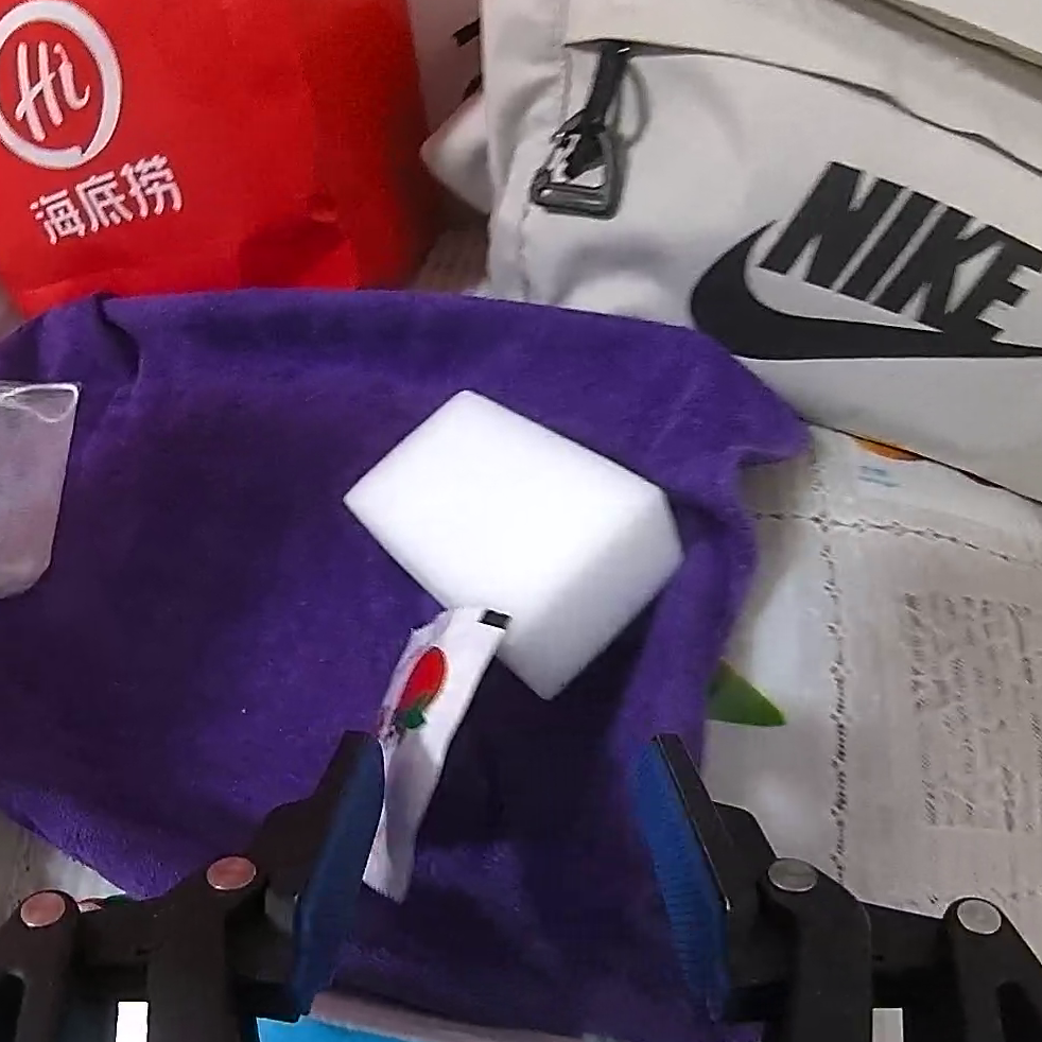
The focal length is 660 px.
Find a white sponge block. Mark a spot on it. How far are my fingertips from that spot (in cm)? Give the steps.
Where the fingertips would meet: at (517, 763), depth: about 12.9 cm
White sponge block: at (495, 509), depth: about 15.4 cm
Ahead = object depth - fingertip depth = 15.4 - 12.9 = 2.5 cm
Right of the fingertips: about -0.5 cm
Down from the fingertips: about -5.4 cm
Straight-line distance = sqrt(ahead^2 + right^2 + down^2) = sqrt(2.5^2 + (-0.5)^2 + (-5.4)^2) = 6.0 cm
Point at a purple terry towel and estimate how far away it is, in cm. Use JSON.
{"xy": [218, 620], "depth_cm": 19.5}
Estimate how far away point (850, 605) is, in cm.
18.5
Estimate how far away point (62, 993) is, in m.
0.050
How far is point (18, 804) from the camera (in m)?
0.134
